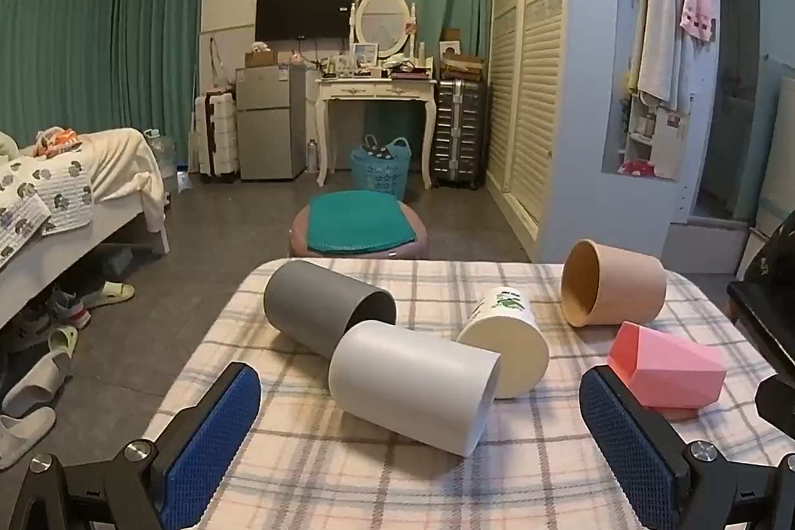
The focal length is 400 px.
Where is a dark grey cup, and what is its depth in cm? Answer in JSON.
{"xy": [324, 308], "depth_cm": 29.5}
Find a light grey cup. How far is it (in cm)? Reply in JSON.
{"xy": [411, 388], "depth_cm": 22.5}
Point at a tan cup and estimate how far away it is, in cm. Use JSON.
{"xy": [613, 291], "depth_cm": 33.4}
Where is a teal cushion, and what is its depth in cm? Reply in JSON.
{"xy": [359, 221], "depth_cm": 72.7}
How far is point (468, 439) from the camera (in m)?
0.216
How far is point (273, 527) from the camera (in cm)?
18.2
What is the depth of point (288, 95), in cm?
236.5
